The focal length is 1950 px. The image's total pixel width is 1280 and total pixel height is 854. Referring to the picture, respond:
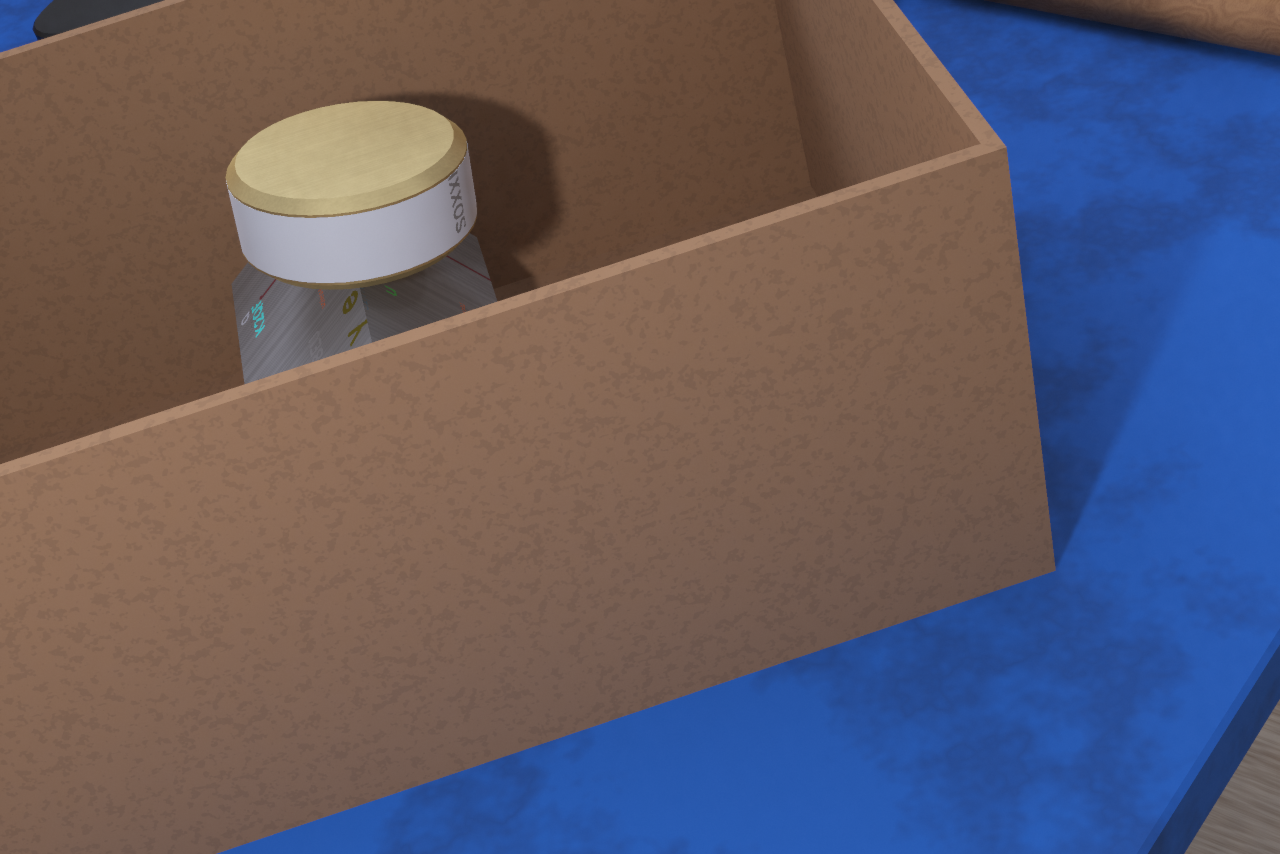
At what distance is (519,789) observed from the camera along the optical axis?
2.066ft

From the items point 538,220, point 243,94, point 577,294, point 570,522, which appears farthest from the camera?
point 538,220

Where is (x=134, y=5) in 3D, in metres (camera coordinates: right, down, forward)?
(-0.288, -0.240, 1.112)

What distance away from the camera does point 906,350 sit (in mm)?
577

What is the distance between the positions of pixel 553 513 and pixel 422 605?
50 mm

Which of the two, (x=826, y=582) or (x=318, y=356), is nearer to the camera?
(x=826, y=582)

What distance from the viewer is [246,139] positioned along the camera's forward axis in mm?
768

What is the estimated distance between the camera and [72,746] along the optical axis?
0.59 meters

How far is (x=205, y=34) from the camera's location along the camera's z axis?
2.419 ft

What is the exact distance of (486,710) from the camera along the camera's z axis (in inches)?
24.68

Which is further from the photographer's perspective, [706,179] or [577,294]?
[706,179]

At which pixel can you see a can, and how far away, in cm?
[352,194], 65.1 cm

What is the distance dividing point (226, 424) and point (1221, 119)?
47.4 cm

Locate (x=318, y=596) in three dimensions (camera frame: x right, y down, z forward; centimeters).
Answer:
(-9.6, 5.1, 58.1)

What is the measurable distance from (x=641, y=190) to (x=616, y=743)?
278 millimetres

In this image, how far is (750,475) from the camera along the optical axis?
59.2cm

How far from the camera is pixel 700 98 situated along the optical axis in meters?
0.80

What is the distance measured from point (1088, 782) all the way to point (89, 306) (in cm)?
44.5
